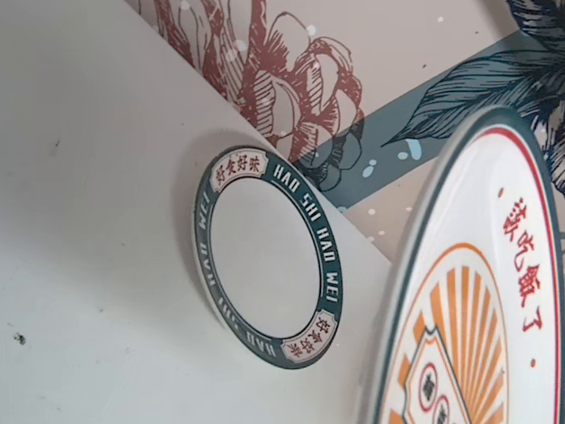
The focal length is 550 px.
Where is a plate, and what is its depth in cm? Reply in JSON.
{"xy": [263, 236], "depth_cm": 46.7}
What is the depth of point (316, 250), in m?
0.52
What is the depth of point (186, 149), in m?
0.43
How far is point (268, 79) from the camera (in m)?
0.50
